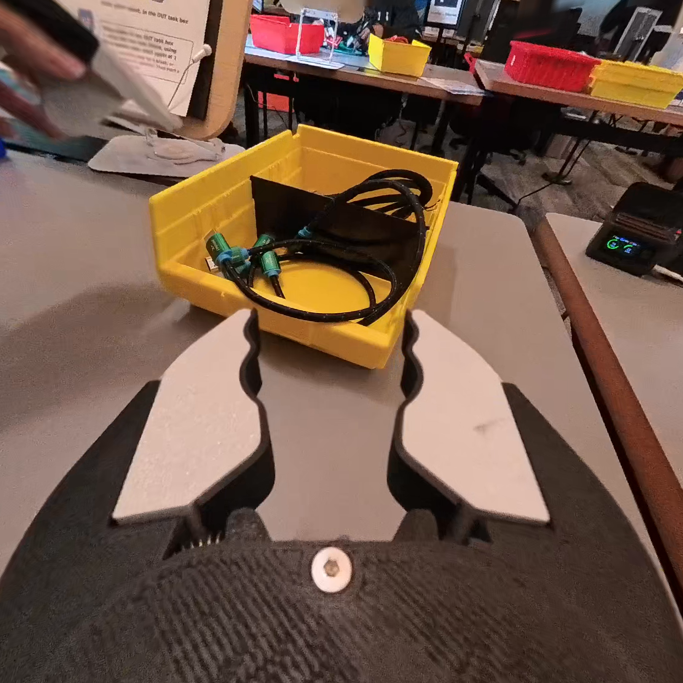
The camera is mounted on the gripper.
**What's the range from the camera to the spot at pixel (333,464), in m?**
about 0.235 metres

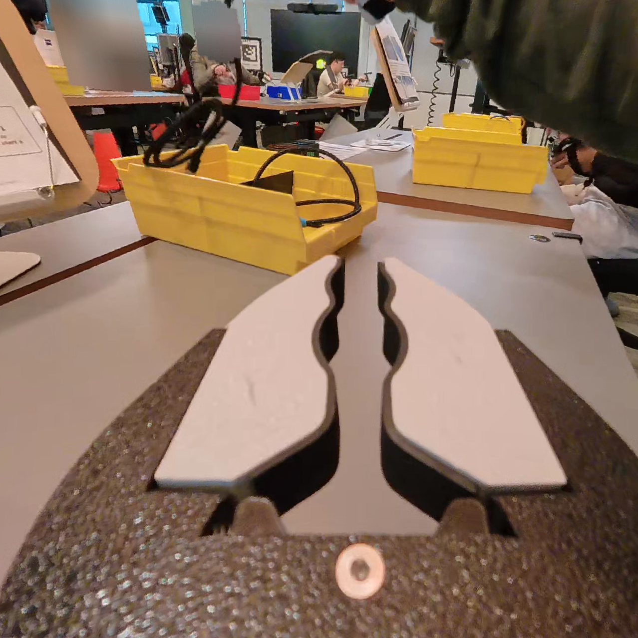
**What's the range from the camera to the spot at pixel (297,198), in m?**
about 0.656 metres

